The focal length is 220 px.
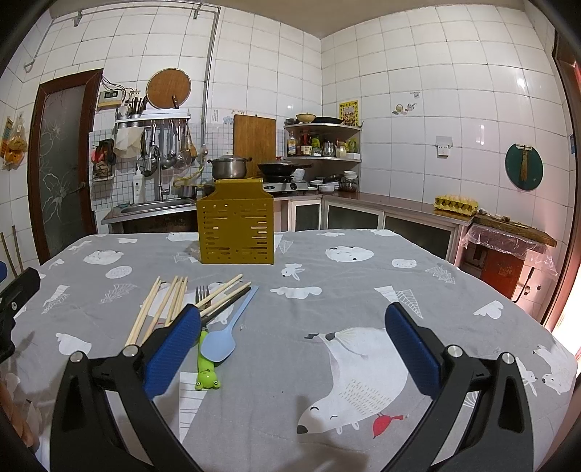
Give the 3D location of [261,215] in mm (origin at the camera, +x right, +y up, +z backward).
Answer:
(-57, 43, -421)

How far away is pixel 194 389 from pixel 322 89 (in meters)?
2.781

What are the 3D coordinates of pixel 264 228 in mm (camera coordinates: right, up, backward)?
(-51, 18, -429)

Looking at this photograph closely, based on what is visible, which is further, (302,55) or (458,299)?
(302,55)

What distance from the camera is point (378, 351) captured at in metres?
0.210

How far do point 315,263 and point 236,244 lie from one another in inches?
6.31

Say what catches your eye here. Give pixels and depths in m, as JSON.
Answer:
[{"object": "chopsticks", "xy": [160, 305], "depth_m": 0.277}, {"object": "table", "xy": [363, 283], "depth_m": 0.362}, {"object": "green frog-handled utensil", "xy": [207, 374], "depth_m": 0.164}, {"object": "light blue spatula", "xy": [223, 336], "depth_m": 0.226}, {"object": "fork", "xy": [202, 292], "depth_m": 0.323}]

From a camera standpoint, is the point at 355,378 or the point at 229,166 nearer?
the point at 355,378

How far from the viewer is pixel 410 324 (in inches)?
3.17

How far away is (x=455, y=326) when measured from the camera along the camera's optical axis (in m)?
0.227

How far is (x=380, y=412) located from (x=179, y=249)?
0.509 m

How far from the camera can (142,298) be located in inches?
11.26

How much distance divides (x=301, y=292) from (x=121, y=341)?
0.876 ft

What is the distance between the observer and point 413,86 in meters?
1.378

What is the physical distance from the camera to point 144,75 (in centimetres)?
109.4

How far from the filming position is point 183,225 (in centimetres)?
121.3

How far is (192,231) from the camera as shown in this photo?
1260 millimetres

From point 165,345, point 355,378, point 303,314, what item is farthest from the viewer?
point 303,314
